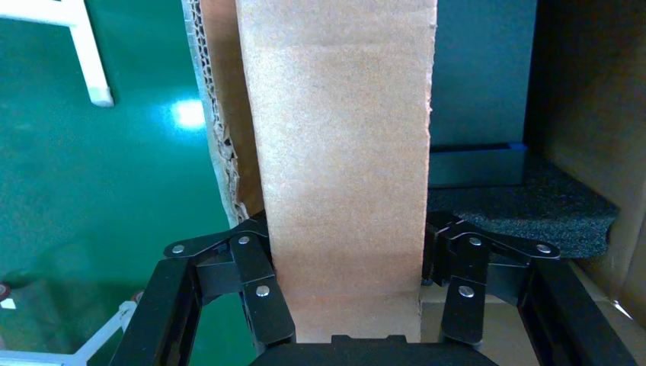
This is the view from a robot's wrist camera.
<question>Please give distance of the point at 343,168 from pixel 313,79. Roughly is fine.</question>
<answer>1 inch</answer>
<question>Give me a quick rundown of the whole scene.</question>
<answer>A black two-fingered gripper is positioned around a flat brown cardboard piece, over what looks like an open cardboard box. To the right, inside the cardboard, there's a dark flat-sided item and some black foam. On the left is a shiny green surface with white bar-like pieces at its edges.</answer>
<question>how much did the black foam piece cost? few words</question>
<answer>Can't tell from a photo</answer>
<question>How far off is the point at 343,168 from whoever took this picture? Roughly is fine.</question>
<answer>4 inches</answer>
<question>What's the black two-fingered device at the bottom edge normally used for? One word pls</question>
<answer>Gripping</answer>
